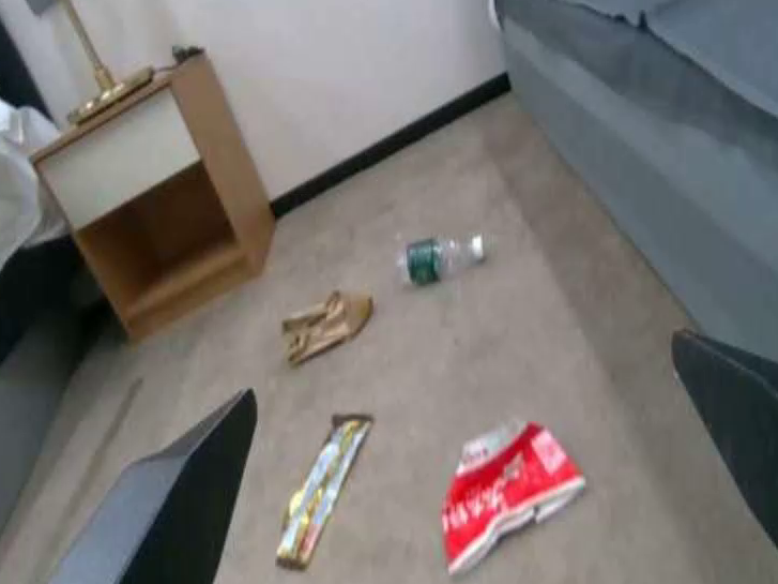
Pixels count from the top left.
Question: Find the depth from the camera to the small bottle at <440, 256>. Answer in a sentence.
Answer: From the lens, the small bottle at <440, 256> is about 39.0 inches away.

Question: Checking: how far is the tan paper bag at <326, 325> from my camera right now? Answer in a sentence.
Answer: The z-distance from the camera to the tan paper bag at <326, 325> is 39.0 inches.

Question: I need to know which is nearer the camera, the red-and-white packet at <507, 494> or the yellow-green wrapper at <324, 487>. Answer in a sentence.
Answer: The red-and-white packet at <507, 494> and the yellow-green wrapper at <324, 487> differ in depth, and the closer of them is the red-and-white packet.

